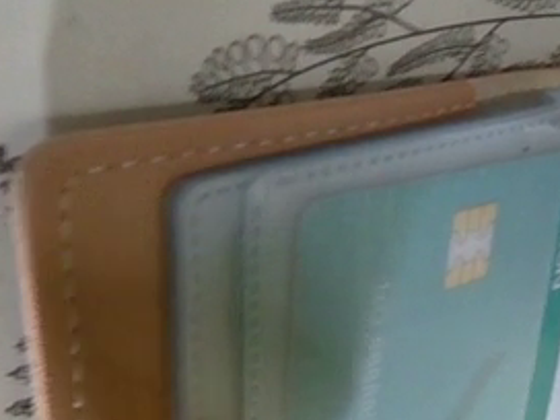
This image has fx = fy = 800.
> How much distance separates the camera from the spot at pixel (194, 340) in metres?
0.09
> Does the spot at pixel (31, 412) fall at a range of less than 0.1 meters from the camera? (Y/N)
Y.
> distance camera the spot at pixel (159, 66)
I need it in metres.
0.08
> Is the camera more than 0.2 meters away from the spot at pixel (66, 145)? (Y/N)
N.
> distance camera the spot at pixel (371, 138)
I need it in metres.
0.09
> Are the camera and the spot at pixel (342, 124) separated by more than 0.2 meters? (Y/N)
N.
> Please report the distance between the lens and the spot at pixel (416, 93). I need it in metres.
0.10
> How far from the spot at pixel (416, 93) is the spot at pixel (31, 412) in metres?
0.06
